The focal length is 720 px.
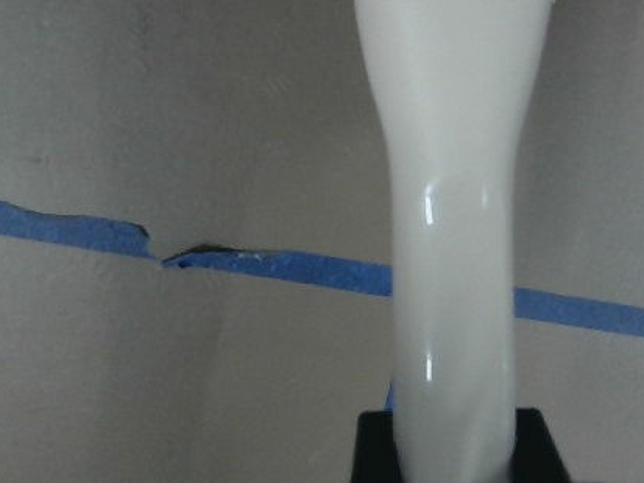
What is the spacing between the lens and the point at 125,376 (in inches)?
8.98

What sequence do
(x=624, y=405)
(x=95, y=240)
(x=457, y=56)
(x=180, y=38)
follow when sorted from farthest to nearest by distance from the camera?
(x=624, y=405), (x=95, y=240), (x=180, y=38), (x=457, y=56)

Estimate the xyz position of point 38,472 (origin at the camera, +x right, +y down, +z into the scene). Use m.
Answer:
(-0.087, 0.071, 0.240)

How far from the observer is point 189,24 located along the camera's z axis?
18.9 cm

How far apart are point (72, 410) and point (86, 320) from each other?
31 mm

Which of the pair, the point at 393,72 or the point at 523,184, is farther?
the point at 523,184

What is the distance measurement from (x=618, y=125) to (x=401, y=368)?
10.6 centimetres

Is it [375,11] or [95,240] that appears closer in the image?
[375,11]

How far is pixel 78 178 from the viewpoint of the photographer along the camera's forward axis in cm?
20.5

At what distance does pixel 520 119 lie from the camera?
141mm

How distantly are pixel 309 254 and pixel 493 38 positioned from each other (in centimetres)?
10.0

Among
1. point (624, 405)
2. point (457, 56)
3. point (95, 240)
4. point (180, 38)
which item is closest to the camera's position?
point (457, 56)

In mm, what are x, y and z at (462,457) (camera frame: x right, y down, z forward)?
(27, 41, 140)

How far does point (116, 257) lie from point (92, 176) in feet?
0.080

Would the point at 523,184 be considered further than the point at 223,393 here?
No

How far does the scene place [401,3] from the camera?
0.129 metres

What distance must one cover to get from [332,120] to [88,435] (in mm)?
124

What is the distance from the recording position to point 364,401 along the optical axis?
9.14 inches

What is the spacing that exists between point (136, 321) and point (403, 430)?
0.347 feet

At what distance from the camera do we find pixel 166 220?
0.209 metres

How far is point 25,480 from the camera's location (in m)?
0.242

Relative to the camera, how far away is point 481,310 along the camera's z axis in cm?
13.8

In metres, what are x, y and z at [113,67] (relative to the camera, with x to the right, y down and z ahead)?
(-0.055, -0.046, 0.194)
